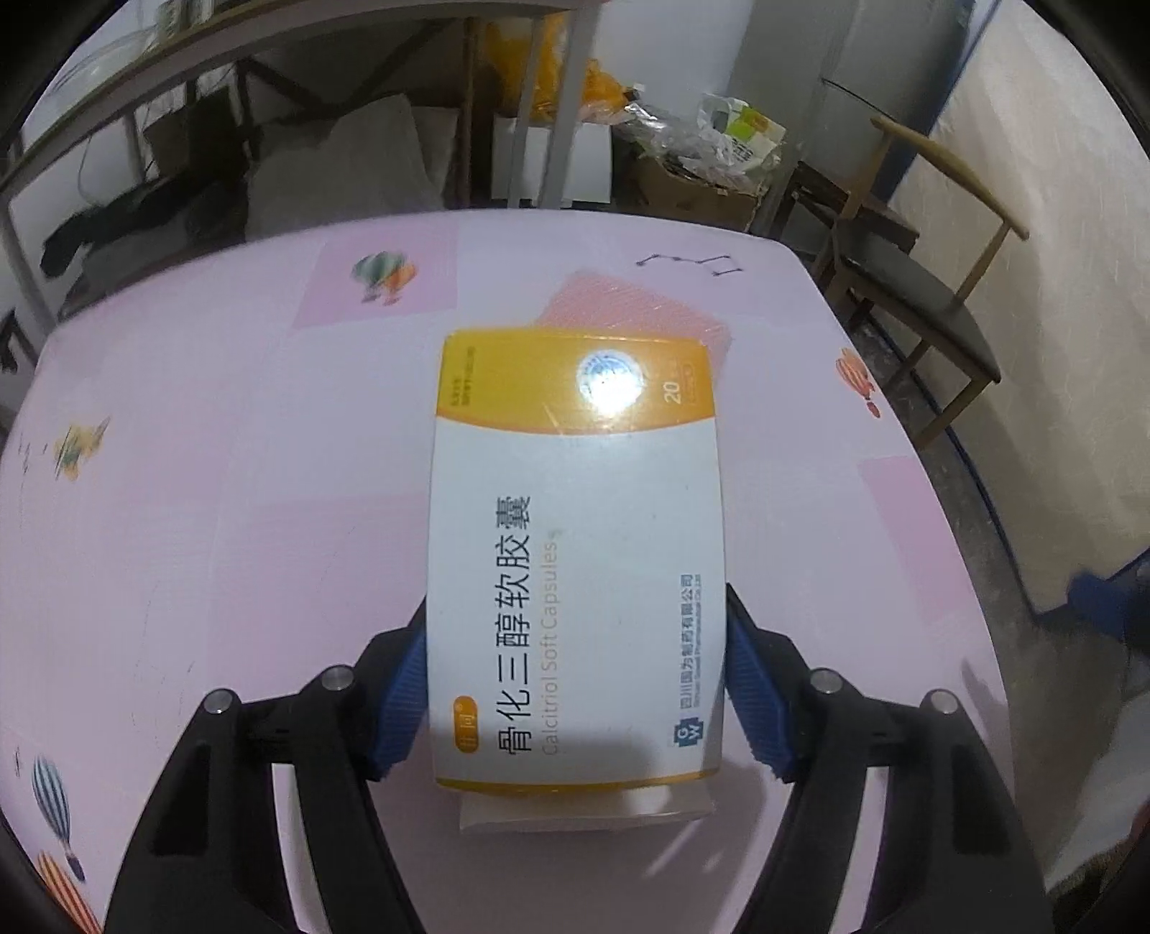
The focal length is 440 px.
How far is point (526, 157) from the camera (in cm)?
105.2
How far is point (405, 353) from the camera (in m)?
0.185
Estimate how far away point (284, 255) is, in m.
0.224
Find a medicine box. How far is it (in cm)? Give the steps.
Pixel: (576, 575)
Endpoints: (428, 562), (724, 556)
Apparent size = √((724 - 428)² + (562 - 556)²) = 296 px
Real size ≈ 6.9 cm
Depth = focal length × real size / apparent size = 440 × 6.9 / 296 = 10.3 cm
